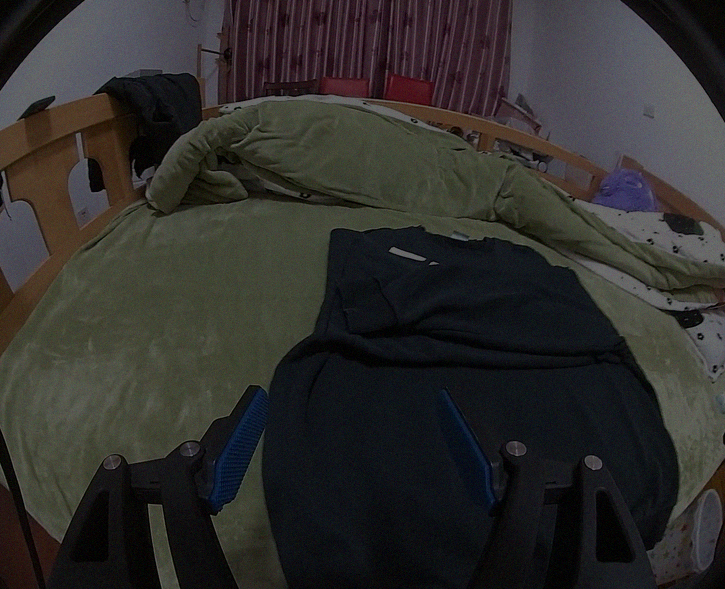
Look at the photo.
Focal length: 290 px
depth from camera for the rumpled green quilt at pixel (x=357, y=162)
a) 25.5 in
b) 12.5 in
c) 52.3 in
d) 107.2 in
a) 25.5 in
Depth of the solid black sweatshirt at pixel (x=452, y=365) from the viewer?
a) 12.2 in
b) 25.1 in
a) 12.2 in
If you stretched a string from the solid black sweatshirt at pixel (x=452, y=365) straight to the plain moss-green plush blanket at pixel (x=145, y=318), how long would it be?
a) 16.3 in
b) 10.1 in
a) 16.3 in
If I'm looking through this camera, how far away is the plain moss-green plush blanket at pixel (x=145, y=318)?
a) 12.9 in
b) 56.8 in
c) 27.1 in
a) 12.9 in
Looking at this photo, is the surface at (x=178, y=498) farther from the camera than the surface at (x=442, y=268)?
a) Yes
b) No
b) No
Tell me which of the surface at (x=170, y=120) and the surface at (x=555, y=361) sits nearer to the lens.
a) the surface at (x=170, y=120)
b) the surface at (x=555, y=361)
b) the surface at (x=555, y=361)
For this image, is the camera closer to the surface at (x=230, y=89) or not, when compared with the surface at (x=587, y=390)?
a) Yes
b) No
b) No
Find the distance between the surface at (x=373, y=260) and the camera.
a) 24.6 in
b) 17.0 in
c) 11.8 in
b) 17.0 in
